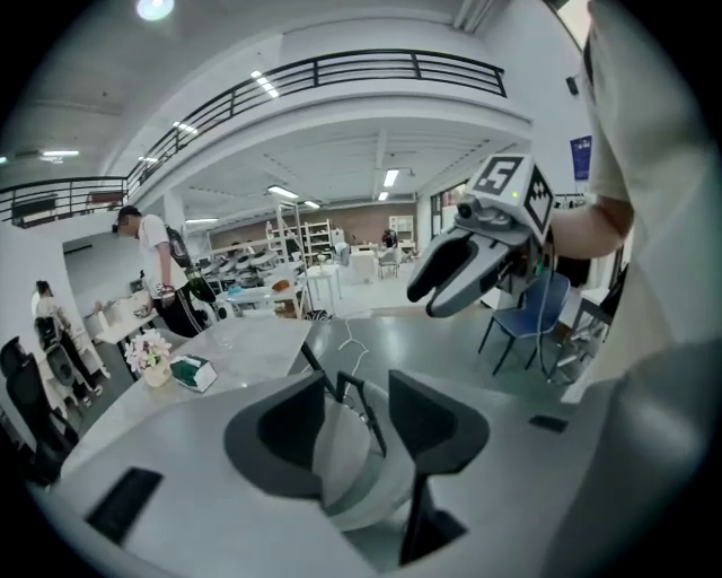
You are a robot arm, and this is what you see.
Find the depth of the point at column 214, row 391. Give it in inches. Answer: 15.3in
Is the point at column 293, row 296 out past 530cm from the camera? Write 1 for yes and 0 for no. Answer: 0
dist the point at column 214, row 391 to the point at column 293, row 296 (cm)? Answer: 184.6cm
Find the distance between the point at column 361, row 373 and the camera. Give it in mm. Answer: 1358mm
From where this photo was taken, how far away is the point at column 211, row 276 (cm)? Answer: 215.9cm
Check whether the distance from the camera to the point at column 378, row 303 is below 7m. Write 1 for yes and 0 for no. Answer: 1
